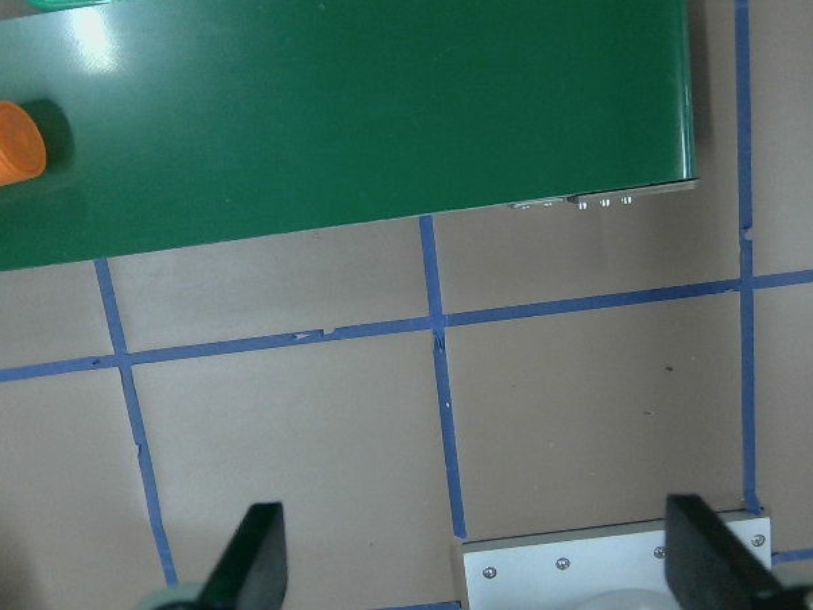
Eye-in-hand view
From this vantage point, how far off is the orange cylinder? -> 36.1 centimetres
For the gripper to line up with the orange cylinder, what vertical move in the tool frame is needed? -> 11.1 centimetres up
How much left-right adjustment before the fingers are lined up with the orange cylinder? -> 24.7 centimetres left
